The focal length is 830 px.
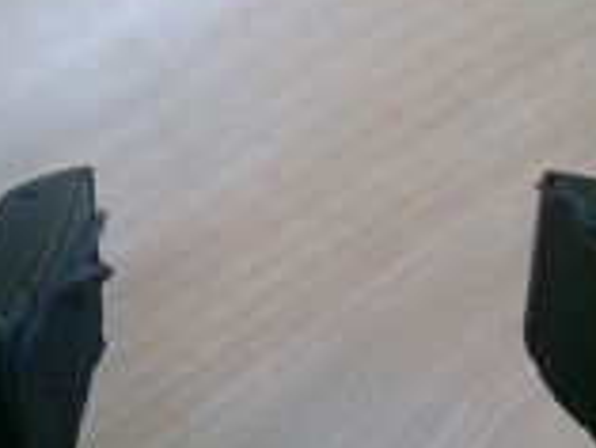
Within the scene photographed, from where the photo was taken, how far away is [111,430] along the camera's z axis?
154mm

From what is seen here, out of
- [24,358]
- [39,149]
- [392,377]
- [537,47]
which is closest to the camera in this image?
[24,358]

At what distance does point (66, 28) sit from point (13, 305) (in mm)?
104

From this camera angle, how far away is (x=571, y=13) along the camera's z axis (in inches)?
8.88

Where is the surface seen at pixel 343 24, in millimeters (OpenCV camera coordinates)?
(10, -46, 192)

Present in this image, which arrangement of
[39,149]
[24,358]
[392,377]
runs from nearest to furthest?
[24,358] < [39,149] < [392,377]

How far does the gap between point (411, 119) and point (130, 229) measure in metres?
0.074

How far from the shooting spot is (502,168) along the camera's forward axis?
0.206 m

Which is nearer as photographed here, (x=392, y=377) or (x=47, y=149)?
(x=47, y=149)

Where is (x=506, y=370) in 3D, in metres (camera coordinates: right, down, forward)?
(0.048, 0.034, 0.197)

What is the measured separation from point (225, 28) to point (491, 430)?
109mm

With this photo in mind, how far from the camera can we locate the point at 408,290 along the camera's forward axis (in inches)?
7.41

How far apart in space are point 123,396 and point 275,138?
0.063 metres

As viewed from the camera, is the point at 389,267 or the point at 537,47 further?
the point at 537,47

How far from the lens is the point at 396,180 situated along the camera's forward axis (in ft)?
0.629

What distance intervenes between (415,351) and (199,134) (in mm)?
68

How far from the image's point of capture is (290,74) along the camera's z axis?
18.4 centimetres

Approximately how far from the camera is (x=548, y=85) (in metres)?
0.218

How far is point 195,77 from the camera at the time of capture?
0.173 m

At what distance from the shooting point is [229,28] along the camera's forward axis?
17.9 centimetres

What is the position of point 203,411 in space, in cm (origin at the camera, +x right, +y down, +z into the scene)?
(-1.9, 3.7, 16.2)

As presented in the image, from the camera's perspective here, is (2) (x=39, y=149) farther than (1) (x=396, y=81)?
No

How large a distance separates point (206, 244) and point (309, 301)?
0.026 m
